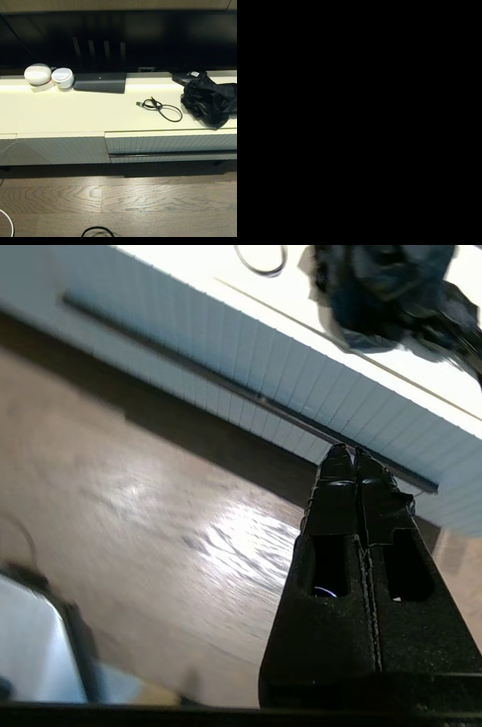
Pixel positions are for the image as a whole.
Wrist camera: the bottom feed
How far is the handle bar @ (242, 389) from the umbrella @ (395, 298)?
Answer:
The distance from the handle bar @ (242, 389) to the umbrella @ (395, 298) is 25.1 centimeters.
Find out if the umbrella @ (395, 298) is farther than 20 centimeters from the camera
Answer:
yes
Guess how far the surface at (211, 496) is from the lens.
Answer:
The camera sees the surface at (211, 496) at a depth of 86.3 centimeters.
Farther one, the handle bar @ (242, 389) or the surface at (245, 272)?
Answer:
Given the handle bar @ (242, 389) and the surface at (245, 272), the farther one from the lens is the handle bar @ (242, 389).
